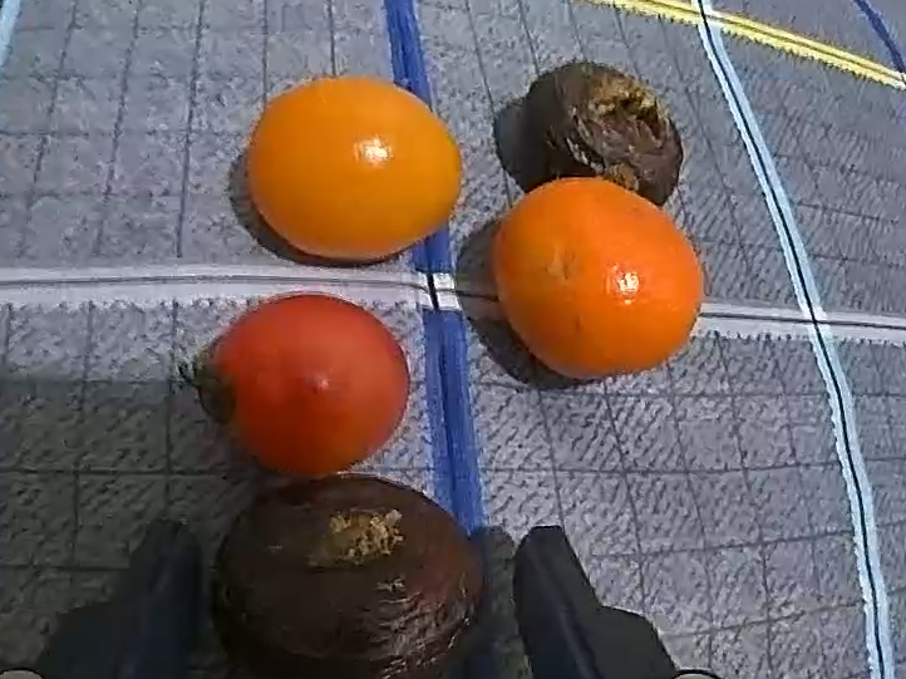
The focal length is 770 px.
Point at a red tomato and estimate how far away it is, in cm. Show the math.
Location: (310, 383)
Opposite edges: (253, 306), (368, 460)
Size in the image = √((368 − 253)² + (460 − 306)²) = 192 px
Actual size ≈ 3.0 cm
Depth = focal length × actual size ÷ size in the image = 770 × 3.0 ÷ 192 = 12.0 cm
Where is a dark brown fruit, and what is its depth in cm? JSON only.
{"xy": [348, 590], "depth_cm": 10.1}
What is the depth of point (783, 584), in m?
0.140
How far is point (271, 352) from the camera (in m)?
0.114
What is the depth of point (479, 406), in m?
0.144
